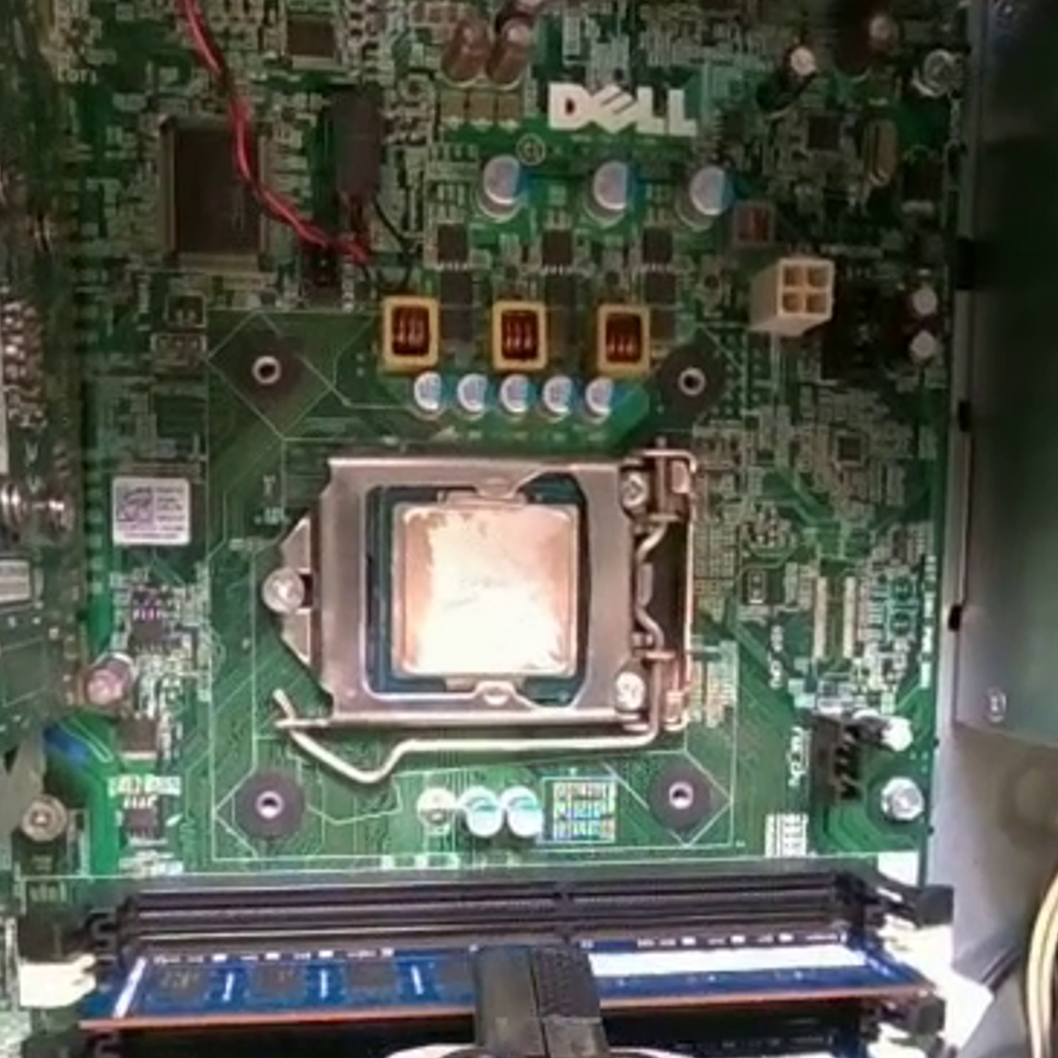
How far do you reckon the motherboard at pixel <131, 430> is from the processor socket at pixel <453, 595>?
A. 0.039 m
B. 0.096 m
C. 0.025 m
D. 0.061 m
D
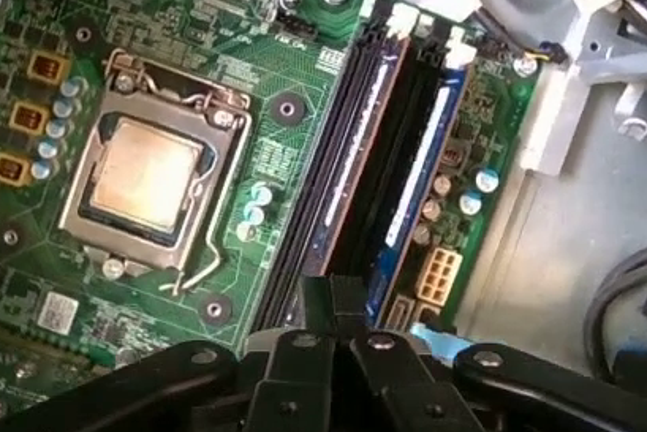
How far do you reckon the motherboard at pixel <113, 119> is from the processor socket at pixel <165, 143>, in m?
0.020 m
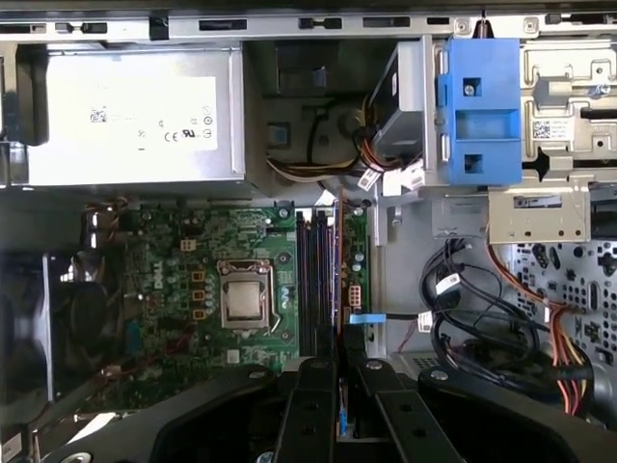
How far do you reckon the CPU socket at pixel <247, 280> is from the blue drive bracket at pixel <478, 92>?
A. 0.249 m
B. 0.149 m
A
